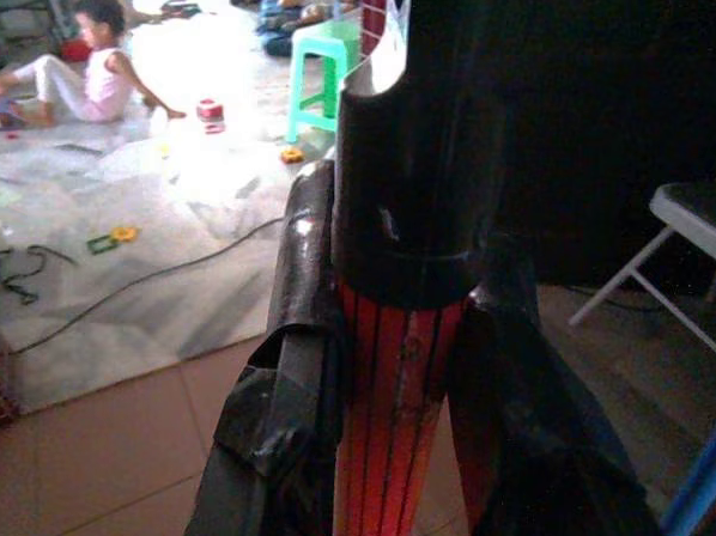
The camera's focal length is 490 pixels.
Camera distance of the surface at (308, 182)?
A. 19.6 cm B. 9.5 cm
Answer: B.
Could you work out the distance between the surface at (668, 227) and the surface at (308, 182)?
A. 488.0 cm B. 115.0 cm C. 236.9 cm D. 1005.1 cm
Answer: B.
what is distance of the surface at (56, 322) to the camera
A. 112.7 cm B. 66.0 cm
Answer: A.
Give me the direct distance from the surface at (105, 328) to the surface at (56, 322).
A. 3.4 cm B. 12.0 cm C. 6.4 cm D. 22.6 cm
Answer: B.
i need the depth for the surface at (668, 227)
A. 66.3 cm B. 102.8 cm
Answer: B.
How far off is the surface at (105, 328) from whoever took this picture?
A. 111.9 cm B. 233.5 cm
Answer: A.
